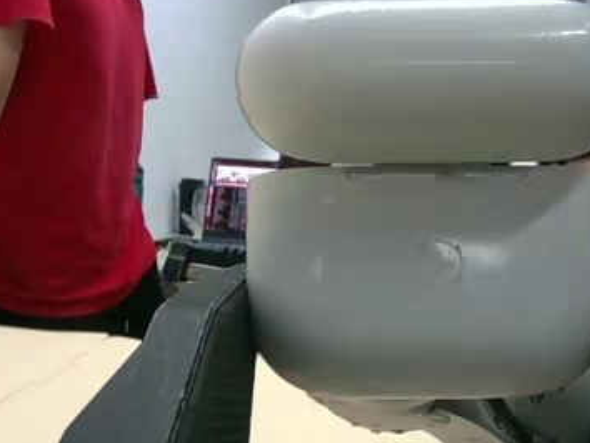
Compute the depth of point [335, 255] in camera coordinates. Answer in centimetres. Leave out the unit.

8.8

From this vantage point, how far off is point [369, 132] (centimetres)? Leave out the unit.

8.0

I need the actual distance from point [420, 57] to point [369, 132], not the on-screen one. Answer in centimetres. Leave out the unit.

1.1

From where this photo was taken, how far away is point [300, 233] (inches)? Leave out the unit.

3.5

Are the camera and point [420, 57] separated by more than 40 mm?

Yes.

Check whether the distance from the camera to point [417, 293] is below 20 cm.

Yes.

